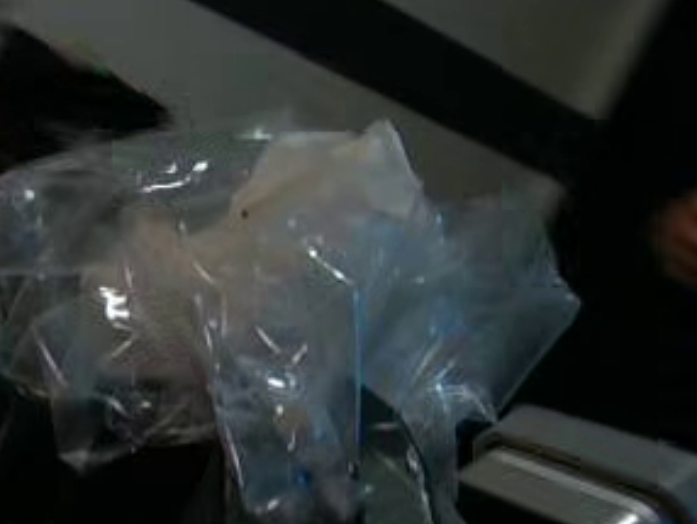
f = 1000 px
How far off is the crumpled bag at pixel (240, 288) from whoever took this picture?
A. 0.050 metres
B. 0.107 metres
B.
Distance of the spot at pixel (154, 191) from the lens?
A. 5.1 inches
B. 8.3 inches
A.
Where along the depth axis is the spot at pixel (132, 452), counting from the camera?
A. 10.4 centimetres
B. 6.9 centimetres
A.
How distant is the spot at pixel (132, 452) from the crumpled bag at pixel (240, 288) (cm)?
2.1 centimetres
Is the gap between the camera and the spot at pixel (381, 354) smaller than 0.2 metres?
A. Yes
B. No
A.
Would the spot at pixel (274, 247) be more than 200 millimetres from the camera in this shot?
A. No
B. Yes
A.
